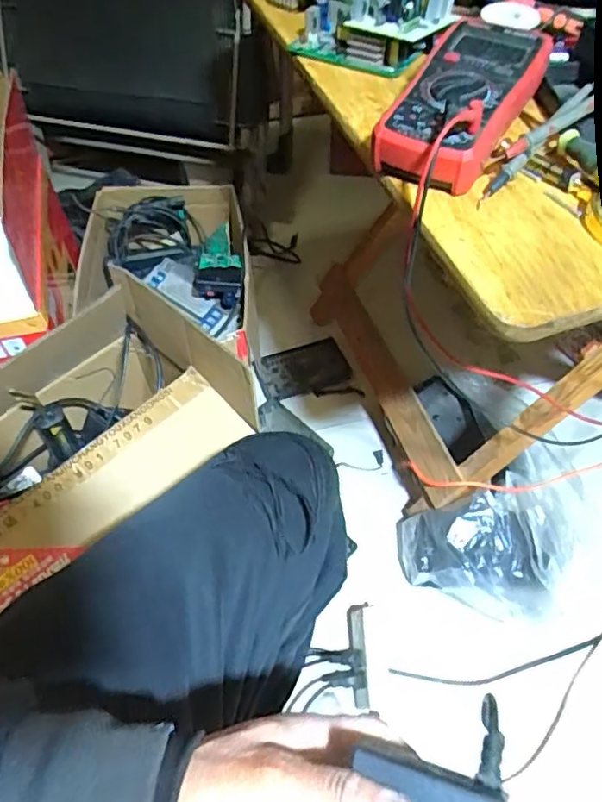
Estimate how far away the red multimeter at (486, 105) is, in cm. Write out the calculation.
Endpoints: (508, 29), (406, 180)
Actual span ≈ 15.1 cm
Apparent span = sqrt((508 - 406)^2 + (180 - 29)^2) = 182 px
Focal length ≈ 590 px
Depth = focal length * actual span / apparent span = 590 * 15.1 / 182 = 49.0 cm
